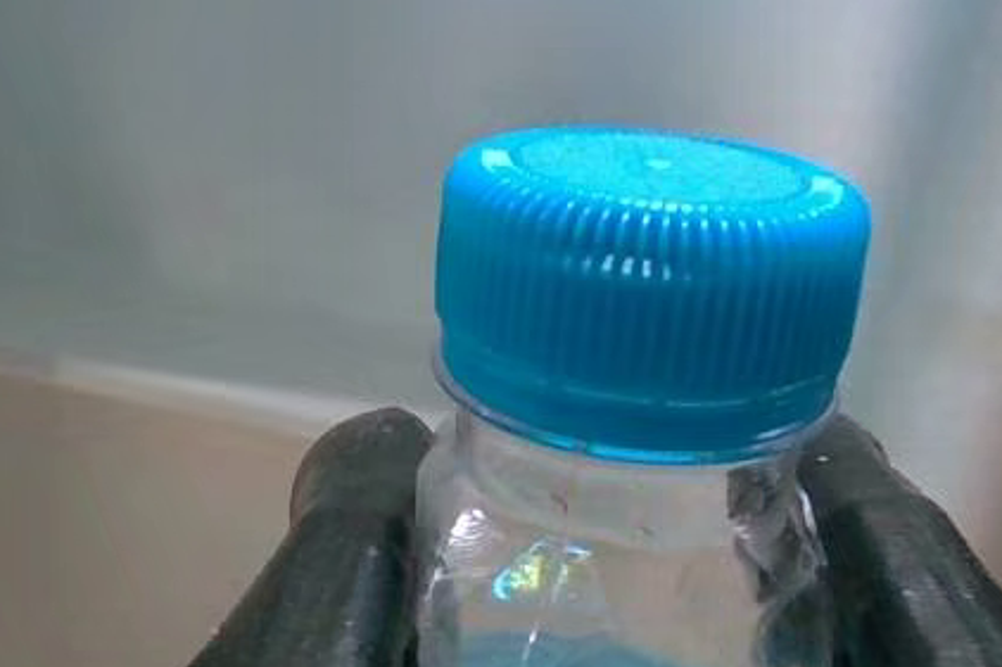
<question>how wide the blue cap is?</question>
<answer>~30 mm</answer>
